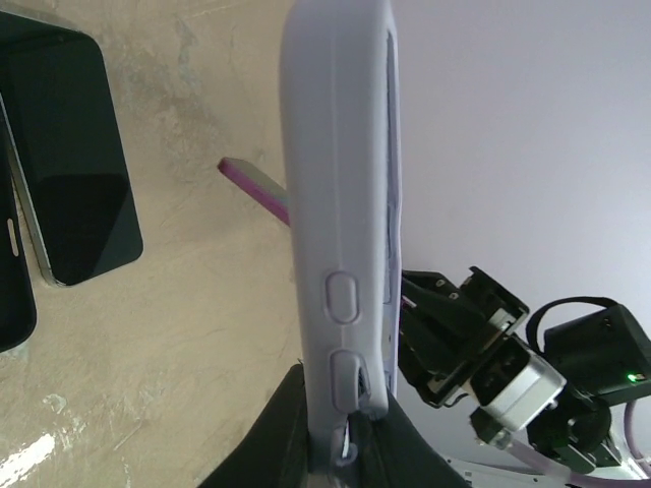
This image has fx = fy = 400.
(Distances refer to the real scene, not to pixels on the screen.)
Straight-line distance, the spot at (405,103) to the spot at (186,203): 20.2 in.
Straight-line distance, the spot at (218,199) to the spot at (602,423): 14.8 in.
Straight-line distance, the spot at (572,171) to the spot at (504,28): 10.4 in.
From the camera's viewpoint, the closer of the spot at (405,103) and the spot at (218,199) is the spot at (218,199).
